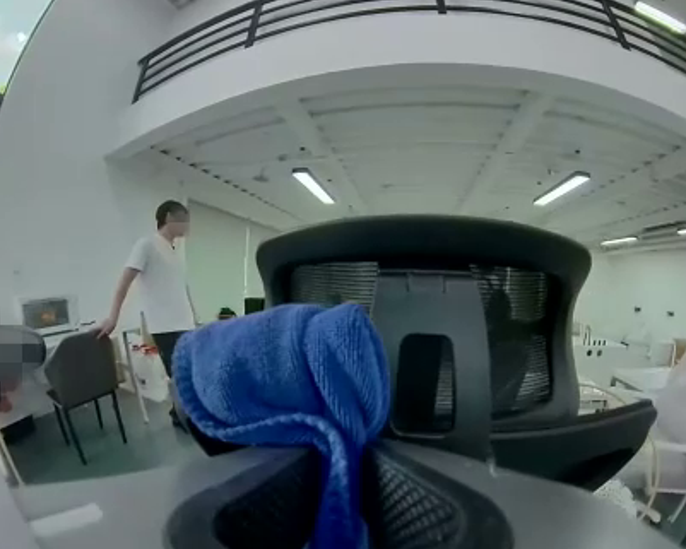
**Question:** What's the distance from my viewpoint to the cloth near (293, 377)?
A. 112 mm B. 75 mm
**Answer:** B. 75 mm

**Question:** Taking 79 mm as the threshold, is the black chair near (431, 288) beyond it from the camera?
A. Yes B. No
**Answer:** A. Yes

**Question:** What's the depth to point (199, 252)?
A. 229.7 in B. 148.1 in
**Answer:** B. 148.1 in

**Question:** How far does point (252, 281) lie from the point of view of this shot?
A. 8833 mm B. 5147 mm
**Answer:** B. 5147 mm

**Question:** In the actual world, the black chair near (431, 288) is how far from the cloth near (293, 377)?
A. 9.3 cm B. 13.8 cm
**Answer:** A. 9.3 cm

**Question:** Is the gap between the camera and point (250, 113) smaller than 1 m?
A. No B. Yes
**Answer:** A. No

